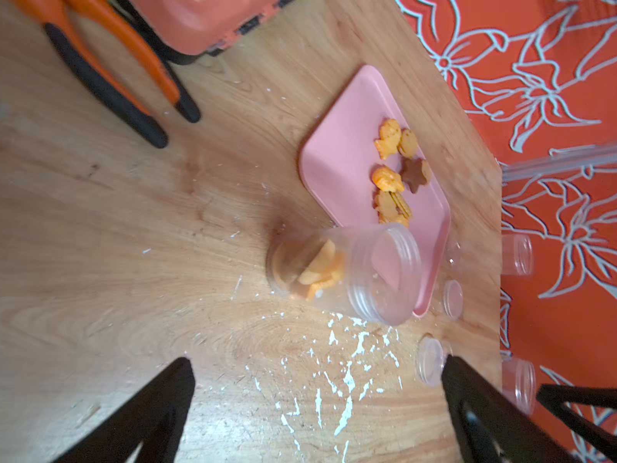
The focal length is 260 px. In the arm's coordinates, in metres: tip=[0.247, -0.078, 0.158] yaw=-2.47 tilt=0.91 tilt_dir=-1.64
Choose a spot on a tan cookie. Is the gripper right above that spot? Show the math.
Tan cookie: at (409, 143)
Where the gripper would land: (195, 316)
Gap right in the image ~ 0.298 m
Gap up in the image ~ 0.213 m
Image right, in the arm's axes = (cos(yaw), sin(yaw)) = (cos(-2.47), sin(-2.47)) = (-0.783, -0.622)
Image up, in the arm's axes = (-sin(yaw), cos(yaw)) = (0.622, -0.783)
Move = gap right * image right + gap up * image up = 0.298 * (-0.783, -0.622) + 0.213 * (0.622, -0.783) = (-0.101, -0.352) m
New position = tip + move = (0.247, -0.078) + (-0.101, -0.352) = (0.146, -0.430) m
Distance to move = sqrt((-0.101)**2 + (-0.352)**2) = 0.366 m
Lined up (within 0.02 m)? 0.366 >= 0.02, so no
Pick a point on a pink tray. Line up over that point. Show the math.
Pink tray: at (340, 158)
Where the gripper would land: (195, 316)
Gap right in the image ~ 0.159 m
Gap up in the image ~ 0.160 m
Image right, in the arm's axes = (cos(yaw), sin(yaw)) = (cos(-2.47), sin(-2.47)) = (-0.783, -0.622)
Image up, in the arm's axes = (-sin(yaw), cos(yaw)) = (0.622, -0.783)
Move = gap right * image right + gap up * image up = 0.159 * (-0.783, -0.622) + 0.160 * (0.622, -0.783) = (-0.025, -0.224) m
New position = tip + move = (0.247, -0.078) + (-0.025, -0.224) = (0.222, -0.302) m
Distance to move = sqrt((-0.025)**2 + (-0.224)**2) = 0.225 m
Lined up already (within 0.02 m)? 0.225 >= 0.02, so no
